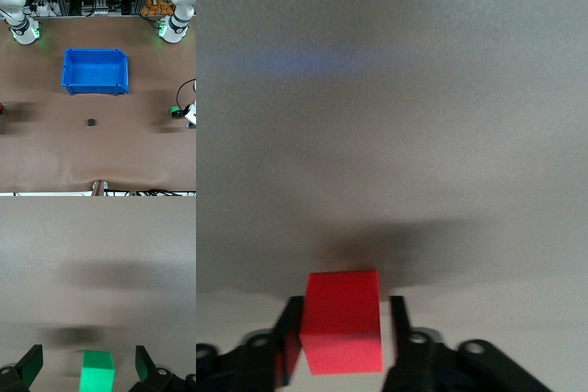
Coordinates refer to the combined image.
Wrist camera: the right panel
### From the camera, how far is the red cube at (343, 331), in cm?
About 13.5cm.

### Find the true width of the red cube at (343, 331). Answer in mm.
About 34mm.

